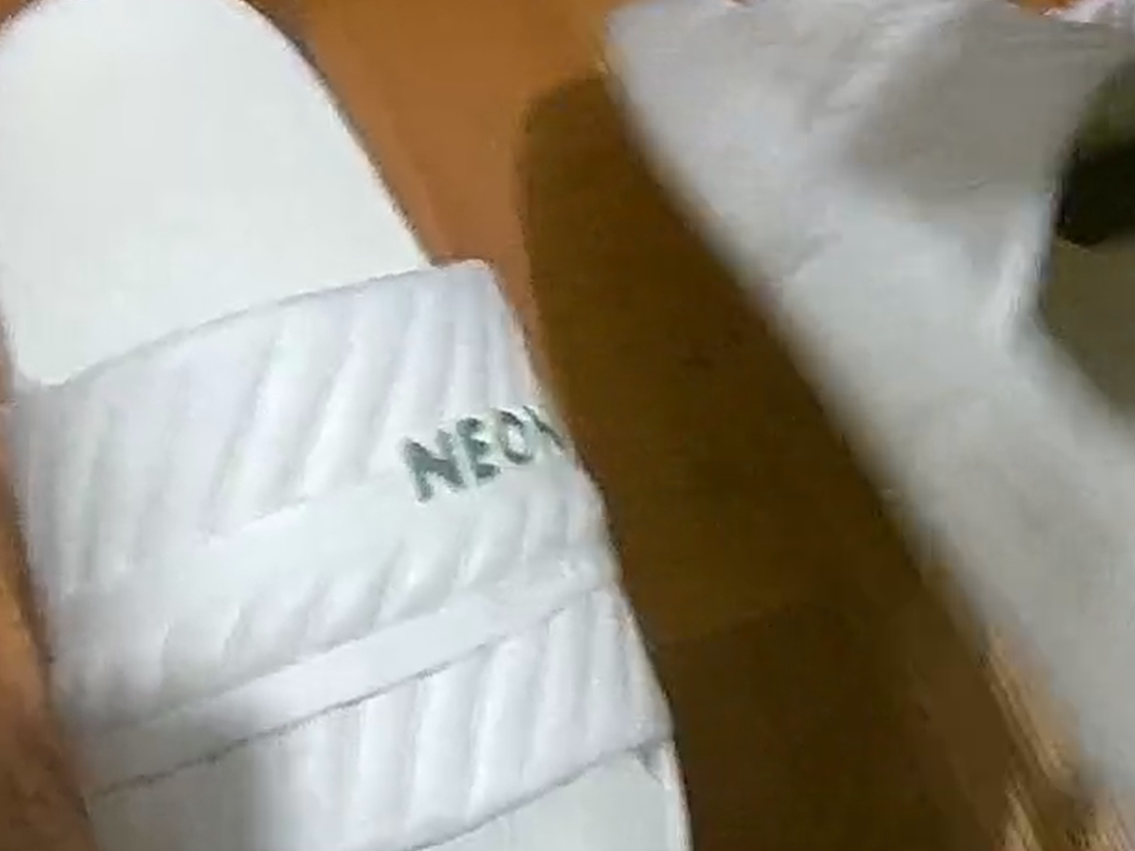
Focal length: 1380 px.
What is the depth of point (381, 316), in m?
0.207
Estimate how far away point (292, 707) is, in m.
0.190
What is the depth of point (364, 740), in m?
0.194
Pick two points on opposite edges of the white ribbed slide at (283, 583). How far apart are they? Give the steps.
Physical span ≈ 9.0 cm
Edge pixels: (50, 657), (591, 486)
Apparent span = √((591 - 50)² + (657 - 486)²) = 567 px
